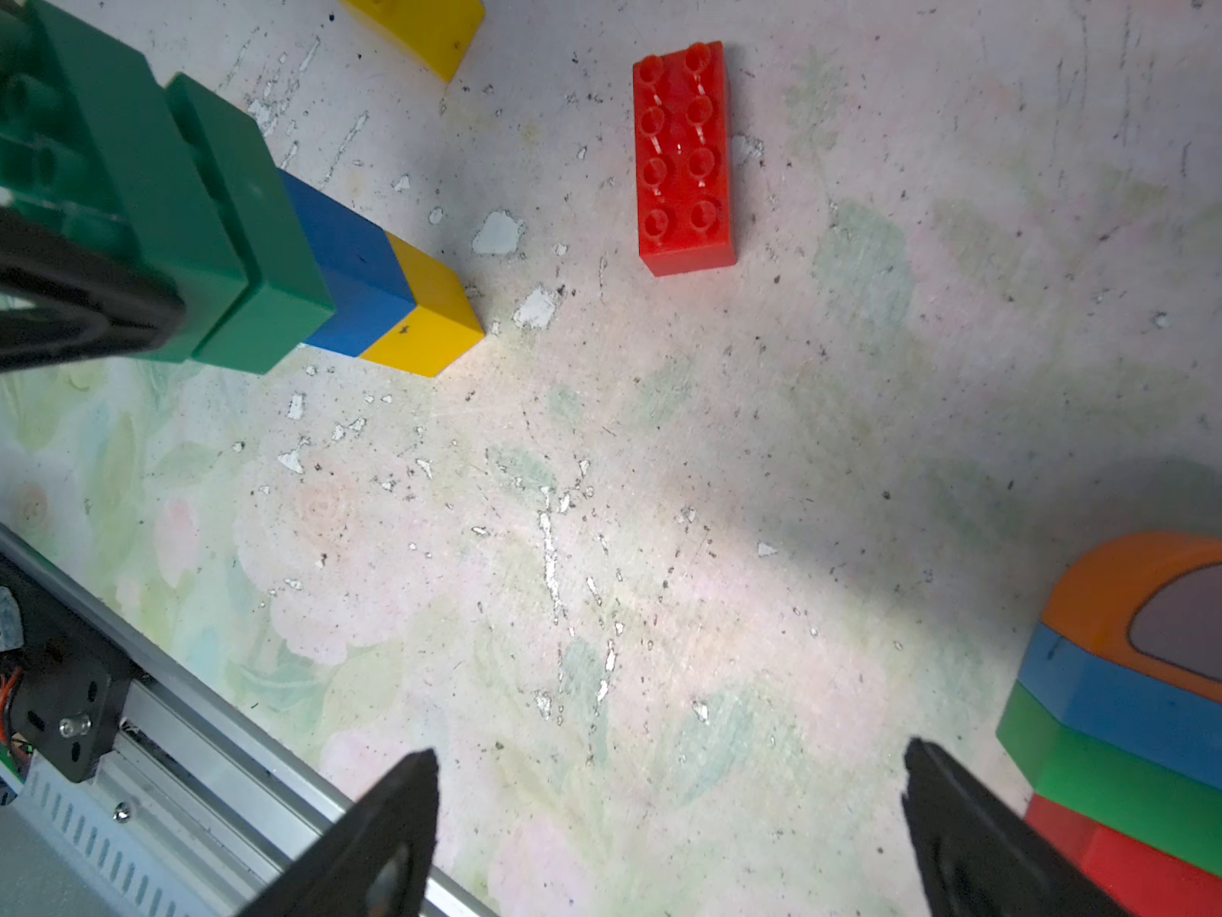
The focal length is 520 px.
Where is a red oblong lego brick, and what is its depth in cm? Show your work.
Location: (680, 84)
Edge pixels: (636, 161), (728, 157)
Size in the image = √((728 − 636)² + (161 − 157)²) = 92 px
Physical size ≈ 3.1 cm
Distance = focal length × physical size / size in the image = 520 × 3.1 / 92 = 17.5 cm
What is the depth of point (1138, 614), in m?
0.131
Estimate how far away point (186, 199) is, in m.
0.111
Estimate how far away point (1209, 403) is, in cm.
15.2
